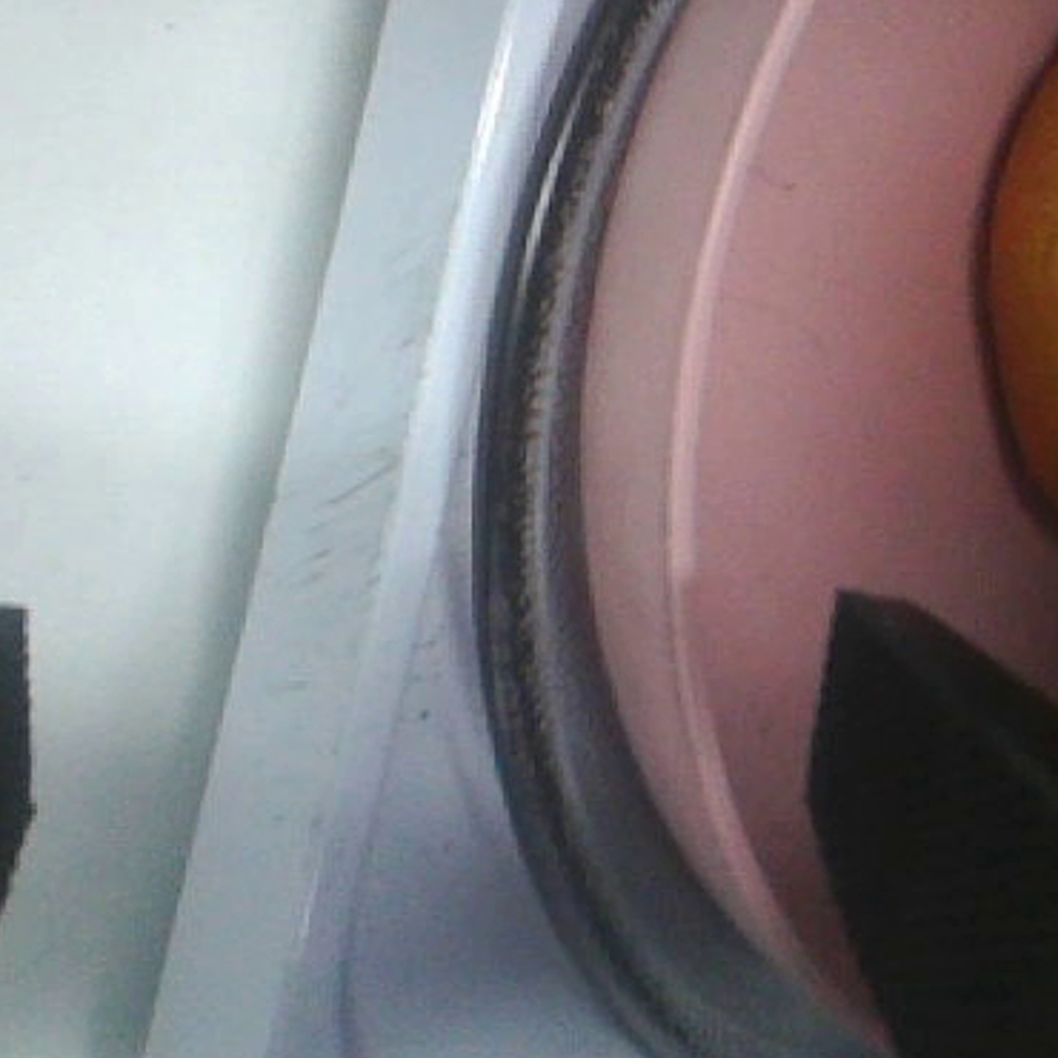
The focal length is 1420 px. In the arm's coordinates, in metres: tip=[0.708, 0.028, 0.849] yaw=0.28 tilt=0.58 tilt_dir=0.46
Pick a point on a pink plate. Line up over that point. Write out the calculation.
Pink plate: at (859, 418)
Spot straight below the gripper: (37, 408)
Gap right in the picture ~ 0.102 m
Gap up in the picture ~ -0.003 m
Picture right, in the arm's axes = (cos(yaw), sin(yaw)) = (cos(0.28), sin(0.28)) = (0.961, 0.276)
Picture up, in the arm's axes = (-sin(yaw), cos(yaw)) = (-0.276, 0.961)
Move = gap right * picture right + gap up * picture up = 0.102 * (0.961, 0.276) + (-0.003) * (-0.276, 0.961) = (0.099, 0.025) m
Goal = tip + move = (0.708, 0.028) + (0.099, 0.025) = (0.807, 0.053) m
Distance to move = sqrt(0.099**2 + 0.025**2) = 0.102 m
Lined up to begin with (within 0.02 m)? 0.102 >= 0.02, so no
